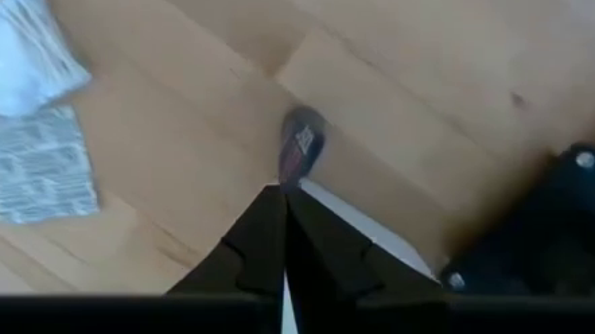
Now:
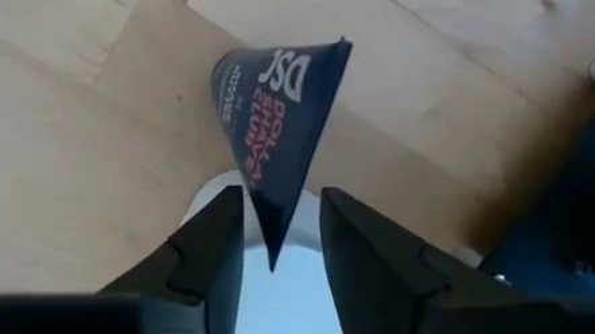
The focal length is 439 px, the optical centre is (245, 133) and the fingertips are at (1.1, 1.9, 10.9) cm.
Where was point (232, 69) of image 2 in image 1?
[291, 122]
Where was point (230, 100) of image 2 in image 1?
[284, 142]
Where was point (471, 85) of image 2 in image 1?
[458, 148]
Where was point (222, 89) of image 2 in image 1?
[285, 132]
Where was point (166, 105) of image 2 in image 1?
[254, 135]
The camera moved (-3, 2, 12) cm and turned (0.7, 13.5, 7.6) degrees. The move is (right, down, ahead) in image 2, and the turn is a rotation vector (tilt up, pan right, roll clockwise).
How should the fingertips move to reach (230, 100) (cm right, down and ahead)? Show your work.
Match in image 1: (284, 142)
Lens distortion: small
With the camera's turn undone = (284, 142) rotated by (-0.7, -13.5, -7.6) degrees = (182, 149)
Shift in y = 149 - 100 = 49 px
Pixels from centre = 149 - 133 = 16 px
Depth = (focal length * move down - pixels from centre * move ahead) / shift = (439 * 2 - 16 * 12) / 49 = (878 - 192) / 49 = 686 / 49 = 14.0 cm
Right of the camera = (x - centre x) * depth / focal length = (230 - 245) * 14.0 / 439 = -0.5 cm
Down from the camera = (y - centre y) * depth / focal length = (100 - 133) * 14.0 / 439 = -1.1 cm
From the fingertips = (right, down, depth) - fingertips = (-0.5, -1.1, 14.0) - (1.1, 1.9, 10.9) = (-1.6, -3.0, 3.1) cm
Between the fingers? no
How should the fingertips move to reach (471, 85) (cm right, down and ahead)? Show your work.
Match in image 1: (458, 148)
Lens distortion: small
With the camera's turn undone = (458, 148) rotated by (-0.7, -13.5, -7.6) degrees = (342, 132)
Shift in x = 342 - 471 = -129 px
Pixels from centre = 342 - 245 = 97 px
Depth = (focal length * move right - pixels from centre * move ahead) / shift = (439 * (-3) - 97 * 12) / (-129) = (-1317 - 1164) / (-129) = -2481 / (-129) = 19.2 cm
Right of the camera = (x - centre x) * depth / focal length = (471 - 245) * 19.2 / 439 = 9.9 cm
Down from the camera = (y - centre y) * depth / focal length = (85 - 133) * 19.2 / 439 = -2.1 cm
From the fingertips = (right, down, depth) - fingertips = (9.9, -2.1, 19.2) - (1.1, 1.9, 10.9) = (8.8, -4.0, 8.3) cm
Between the fingers? no
